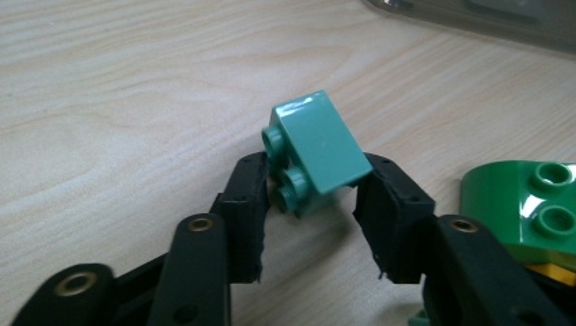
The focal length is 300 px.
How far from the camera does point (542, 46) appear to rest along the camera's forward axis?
17.0 centimetres

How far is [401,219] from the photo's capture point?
0.237ft

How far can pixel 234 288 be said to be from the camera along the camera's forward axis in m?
0.098

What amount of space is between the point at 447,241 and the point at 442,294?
0.013m

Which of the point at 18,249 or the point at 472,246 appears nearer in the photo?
the point at 472,246

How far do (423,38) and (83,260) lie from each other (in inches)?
7.35

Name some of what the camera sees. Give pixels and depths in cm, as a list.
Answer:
- teal brick [319, 146]: 8.5 cm
- green brick [537, 204]: 9.5 cm

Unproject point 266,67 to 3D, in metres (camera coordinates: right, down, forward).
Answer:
(-0.010, -0.045, 0.138)

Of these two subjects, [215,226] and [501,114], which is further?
[501,114]

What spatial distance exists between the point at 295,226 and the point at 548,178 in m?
0.088

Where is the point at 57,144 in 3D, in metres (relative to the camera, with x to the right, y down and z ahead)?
(-0.086, -0.007, 0.110)

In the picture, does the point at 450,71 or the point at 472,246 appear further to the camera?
the point at 450,71

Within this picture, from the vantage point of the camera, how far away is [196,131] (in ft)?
0.393

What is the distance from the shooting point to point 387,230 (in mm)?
77

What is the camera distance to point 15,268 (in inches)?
3.62

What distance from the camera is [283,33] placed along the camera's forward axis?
0.149 m

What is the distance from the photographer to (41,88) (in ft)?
0.386

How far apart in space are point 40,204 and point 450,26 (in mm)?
212
